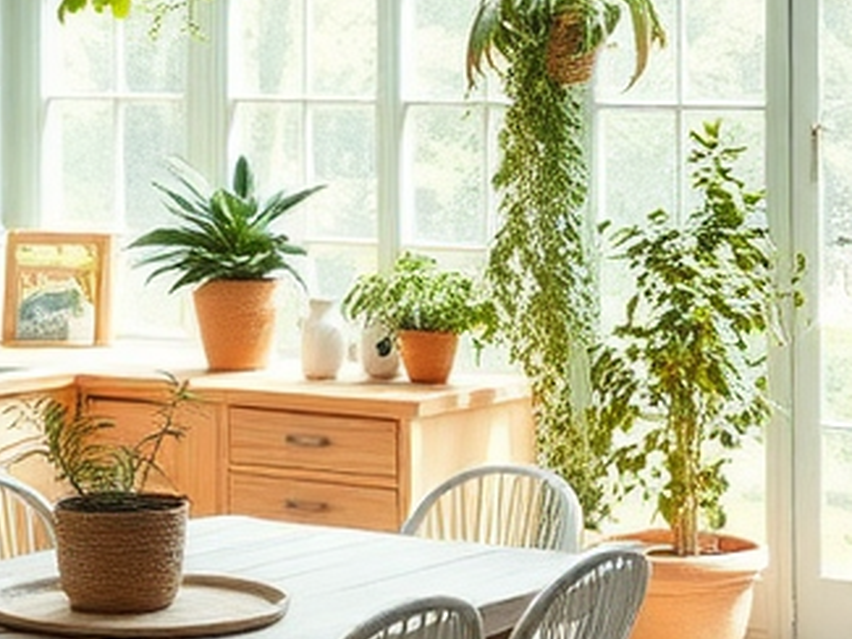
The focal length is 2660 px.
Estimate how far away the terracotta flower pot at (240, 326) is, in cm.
781.6
